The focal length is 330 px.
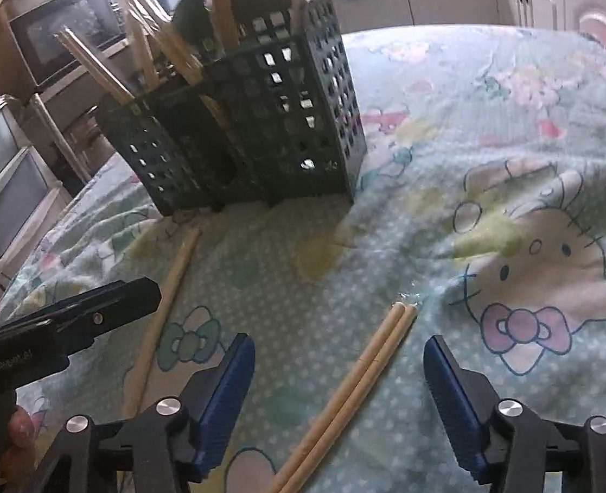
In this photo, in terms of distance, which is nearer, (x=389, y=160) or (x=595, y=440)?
(x=595, y=440)

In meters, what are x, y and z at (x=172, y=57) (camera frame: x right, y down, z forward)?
(-0.096, -0.134, 0.197)

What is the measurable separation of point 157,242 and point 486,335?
23.3 cm

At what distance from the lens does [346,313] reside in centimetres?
15.2

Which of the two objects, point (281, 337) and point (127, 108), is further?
point (127, 108)

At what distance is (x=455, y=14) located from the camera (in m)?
1.125

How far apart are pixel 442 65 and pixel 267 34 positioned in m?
0.221

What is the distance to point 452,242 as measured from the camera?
6.05 inches

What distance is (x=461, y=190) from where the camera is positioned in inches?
6.70

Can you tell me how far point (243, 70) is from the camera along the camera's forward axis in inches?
6.22

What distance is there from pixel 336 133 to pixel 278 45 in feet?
0.193

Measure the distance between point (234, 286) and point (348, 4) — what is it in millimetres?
1573

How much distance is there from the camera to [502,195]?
156mm

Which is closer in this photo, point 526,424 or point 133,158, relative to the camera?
point 526,424

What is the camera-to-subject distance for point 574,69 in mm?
243

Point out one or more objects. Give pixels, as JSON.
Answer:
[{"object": "microwave", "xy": [44, 42]}]

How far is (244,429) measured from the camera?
12.9cm

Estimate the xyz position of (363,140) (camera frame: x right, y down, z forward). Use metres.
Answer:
(0.043, -0.077, 0.231)
